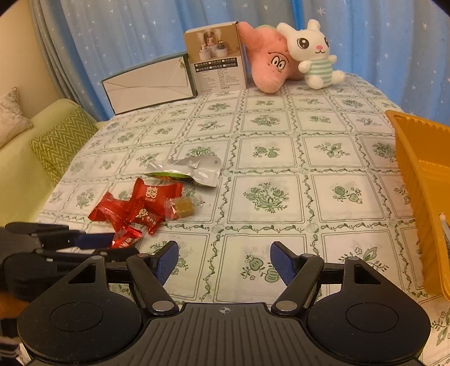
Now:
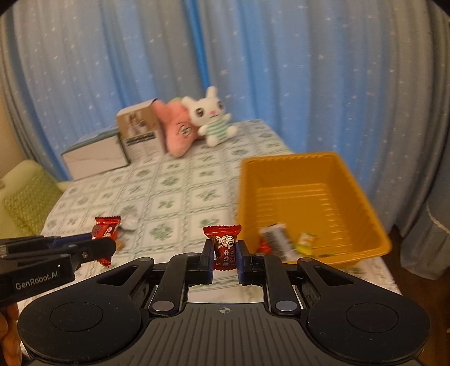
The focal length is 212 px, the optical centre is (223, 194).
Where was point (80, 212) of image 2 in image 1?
[120, 152]
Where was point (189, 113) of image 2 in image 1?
[287, 42]
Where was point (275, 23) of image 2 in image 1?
out of view
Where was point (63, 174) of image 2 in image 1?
[104, 114]
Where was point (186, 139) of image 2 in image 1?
[280, 74]
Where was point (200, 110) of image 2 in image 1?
[304, 40]
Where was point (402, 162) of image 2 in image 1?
out of view
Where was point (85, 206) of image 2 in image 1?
[128, 144]
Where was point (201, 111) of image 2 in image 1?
[305, 42]
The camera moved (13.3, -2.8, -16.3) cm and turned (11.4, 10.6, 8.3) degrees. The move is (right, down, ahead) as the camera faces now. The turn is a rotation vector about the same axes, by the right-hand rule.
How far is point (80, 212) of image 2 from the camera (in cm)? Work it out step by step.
Match in image 1: (120, 152)
Lens distortion: too large to triangulate
Depth ≈ 51.1 cm
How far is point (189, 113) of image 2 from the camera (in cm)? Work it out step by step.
Match in image 1: (287, 42)
Lens distortion: too large to triangulate
Depth ≈ 62.7 cm
